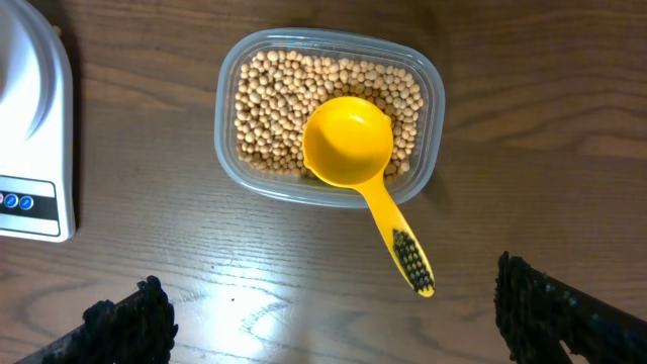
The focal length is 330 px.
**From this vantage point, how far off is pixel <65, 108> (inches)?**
11.2

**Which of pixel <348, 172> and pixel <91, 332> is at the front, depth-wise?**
pixel <91, 332>

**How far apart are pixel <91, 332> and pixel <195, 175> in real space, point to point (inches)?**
10.1

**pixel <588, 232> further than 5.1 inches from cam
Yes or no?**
Yes.

